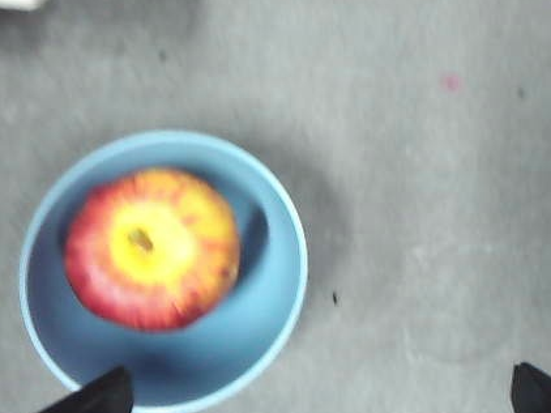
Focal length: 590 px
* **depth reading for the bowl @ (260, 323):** 10 in
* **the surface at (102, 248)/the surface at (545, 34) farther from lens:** the surface at (545, 34)
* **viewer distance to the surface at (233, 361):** 10 in
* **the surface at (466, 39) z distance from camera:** 13 in
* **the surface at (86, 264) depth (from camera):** 9 in
